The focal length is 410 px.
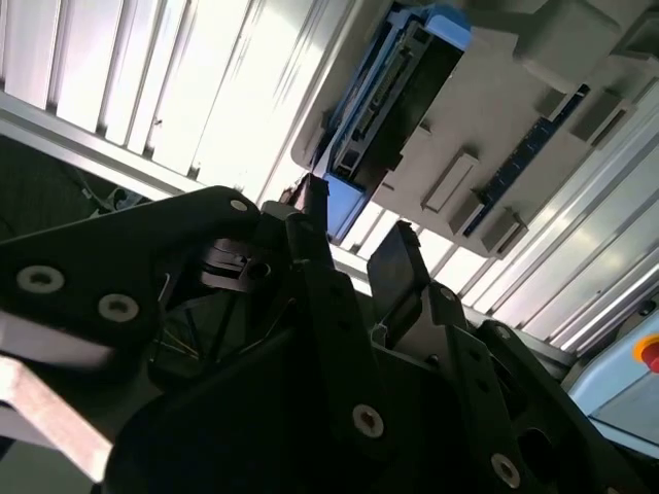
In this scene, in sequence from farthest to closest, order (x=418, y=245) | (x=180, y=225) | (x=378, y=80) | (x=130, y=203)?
(x=130, y=203) > (x=378, y=80) > (x=418, y=245) > (x=180, y=225)

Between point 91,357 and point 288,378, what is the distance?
0.109ft

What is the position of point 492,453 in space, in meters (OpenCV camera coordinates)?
(0.029, 0.037, 0.071)

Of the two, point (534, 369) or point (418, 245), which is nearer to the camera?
point (534, 369)

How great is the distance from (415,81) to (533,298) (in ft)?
1.063

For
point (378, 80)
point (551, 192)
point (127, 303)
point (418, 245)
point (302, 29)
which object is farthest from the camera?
point (551, 192)

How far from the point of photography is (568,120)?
0.306 metres

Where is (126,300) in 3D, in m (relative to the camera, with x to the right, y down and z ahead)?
(-0.035, 0.010, 0.070)

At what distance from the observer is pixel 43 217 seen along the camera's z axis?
4.359 ft

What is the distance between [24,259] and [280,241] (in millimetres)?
61

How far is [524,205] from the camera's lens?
34.7 centimetres

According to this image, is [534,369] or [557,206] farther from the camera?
[557,206]

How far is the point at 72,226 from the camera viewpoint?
0.079 m

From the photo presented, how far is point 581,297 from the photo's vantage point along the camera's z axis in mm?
405

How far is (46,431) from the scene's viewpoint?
6.5cm

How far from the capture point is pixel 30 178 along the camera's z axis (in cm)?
126.3

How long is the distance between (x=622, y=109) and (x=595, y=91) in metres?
0.023

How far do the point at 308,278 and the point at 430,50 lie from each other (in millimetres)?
111

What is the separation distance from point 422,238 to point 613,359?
0.223m

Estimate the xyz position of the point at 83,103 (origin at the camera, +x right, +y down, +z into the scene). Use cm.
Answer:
(-19.6, -11.3, 32.3)

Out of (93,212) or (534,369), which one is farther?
(93,212)

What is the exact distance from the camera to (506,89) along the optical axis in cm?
29.6

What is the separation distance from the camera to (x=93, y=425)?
60 millimetres
